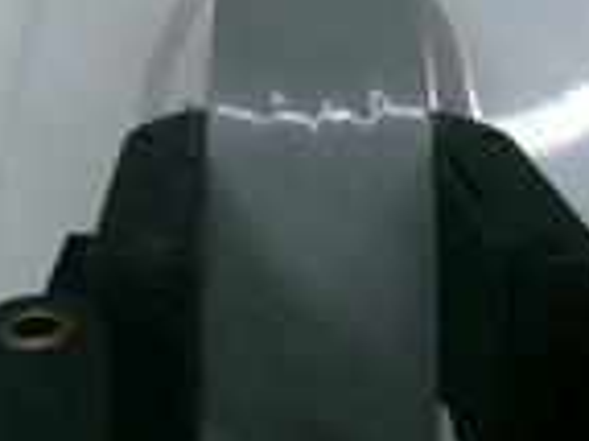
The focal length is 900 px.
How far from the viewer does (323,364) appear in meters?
0.089

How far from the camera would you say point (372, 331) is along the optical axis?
89mm

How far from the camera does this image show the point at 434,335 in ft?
0.296

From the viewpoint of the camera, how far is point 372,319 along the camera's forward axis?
0.089 meters

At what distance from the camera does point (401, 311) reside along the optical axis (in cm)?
9.0

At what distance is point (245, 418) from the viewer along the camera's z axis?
0.294ft

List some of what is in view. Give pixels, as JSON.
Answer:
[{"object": "grey handle", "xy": [310, 10]}]

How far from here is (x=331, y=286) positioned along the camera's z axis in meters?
0.088
